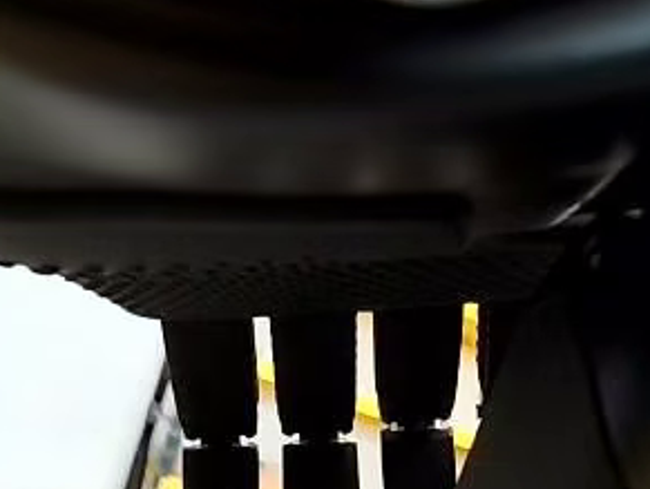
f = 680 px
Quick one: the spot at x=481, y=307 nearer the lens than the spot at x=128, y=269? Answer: no
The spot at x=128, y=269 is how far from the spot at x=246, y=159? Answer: 2.3 cm
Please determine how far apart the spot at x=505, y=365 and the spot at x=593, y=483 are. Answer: 1.6 cm
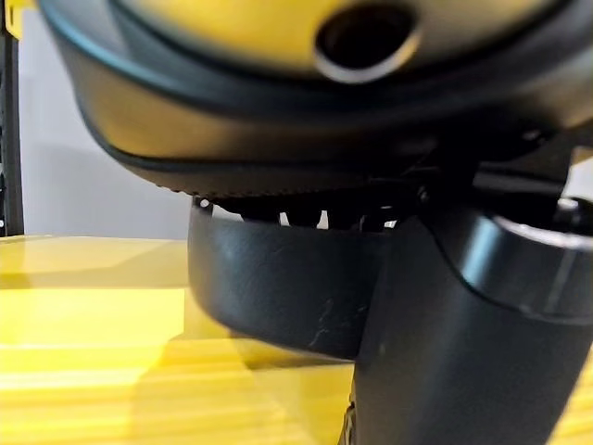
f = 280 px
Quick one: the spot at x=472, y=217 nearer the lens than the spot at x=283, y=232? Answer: yes
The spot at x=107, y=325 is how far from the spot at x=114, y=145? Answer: 8.9 cm
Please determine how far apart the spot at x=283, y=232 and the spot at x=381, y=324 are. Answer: 3.7 cm
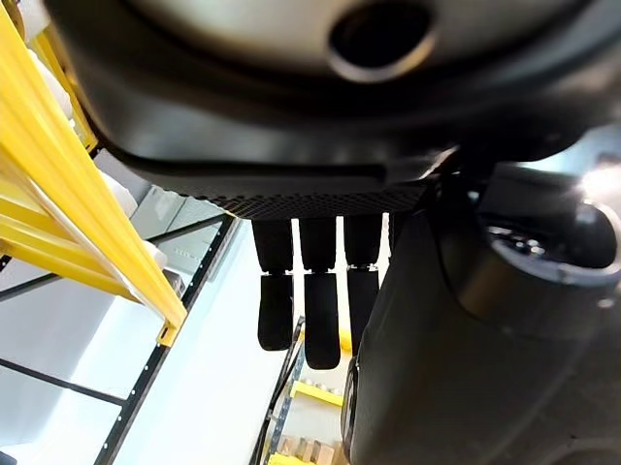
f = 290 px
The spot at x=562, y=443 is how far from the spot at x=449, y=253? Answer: 4.9 cm
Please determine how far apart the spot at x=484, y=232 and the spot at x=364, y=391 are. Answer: 5.9 cm
